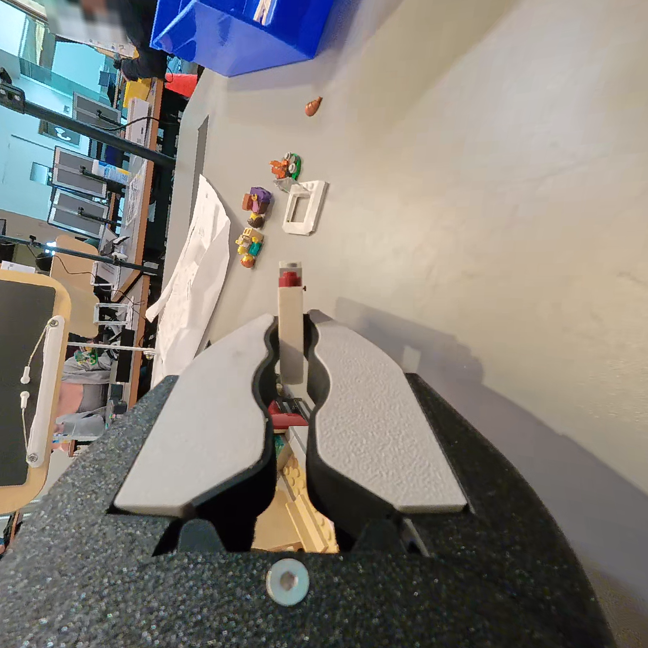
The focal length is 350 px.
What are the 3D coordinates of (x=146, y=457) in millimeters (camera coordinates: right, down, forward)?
(-37, 28, 67)

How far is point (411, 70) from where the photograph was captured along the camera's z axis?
0.736 ft

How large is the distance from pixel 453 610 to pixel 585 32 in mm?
201

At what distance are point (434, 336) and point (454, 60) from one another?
0.146m

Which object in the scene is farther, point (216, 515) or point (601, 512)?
point (601, 512)

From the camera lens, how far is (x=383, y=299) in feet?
0.688

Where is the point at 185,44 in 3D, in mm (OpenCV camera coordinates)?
(-160, -313, 402)

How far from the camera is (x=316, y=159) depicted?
290mm

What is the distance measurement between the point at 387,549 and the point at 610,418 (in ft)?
0.351

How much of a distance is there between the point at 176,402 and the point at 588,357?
136mm

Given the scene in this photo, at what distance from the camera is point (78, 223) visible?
221.3 cm

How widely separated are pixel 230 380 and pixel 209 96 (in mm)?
638

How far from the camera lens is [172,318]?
0.520 meters

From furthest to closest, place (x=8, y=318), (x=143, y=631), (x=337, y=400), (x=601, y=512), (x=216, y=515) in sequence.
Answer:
1. (x=8, y=318)
2. (x=601, y=512)
3. (x=337, y=400)
4. (x=216, y=515)
5. (x=143, y=631)

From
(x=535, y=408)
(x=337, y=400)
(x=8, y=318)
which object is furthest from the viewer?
(x=8, y=318)

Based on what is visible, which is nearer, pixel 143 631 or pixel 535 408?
pixel 143 631

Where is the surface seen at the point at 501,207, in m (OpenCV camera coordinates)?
(0.076, -0.050, 0.166)

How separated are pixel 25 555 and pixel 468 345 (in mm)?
163

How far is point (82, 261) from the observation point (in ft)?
6.277

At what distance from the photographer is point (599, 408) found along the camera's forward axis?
126mm

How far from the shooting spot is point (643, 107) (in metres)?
0.134

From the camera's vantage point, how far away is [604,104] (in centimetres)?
14.3
